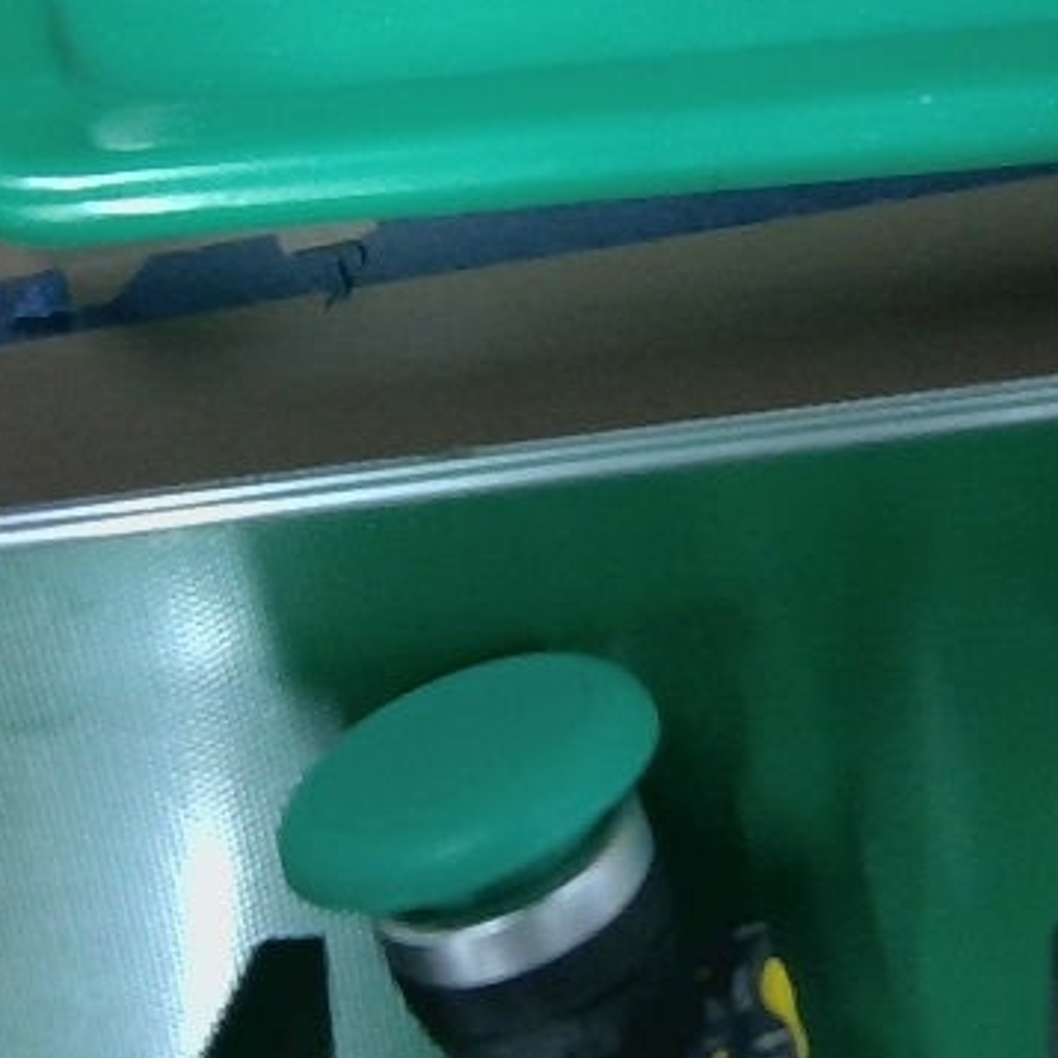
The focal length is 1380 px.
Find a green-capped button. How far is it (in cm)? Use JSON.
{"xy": [460, 792], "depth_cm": 13.5}
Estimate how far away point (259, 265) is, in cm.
21.5
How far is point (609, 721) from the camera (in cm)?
14.1
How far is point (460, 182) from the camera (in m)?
0.186
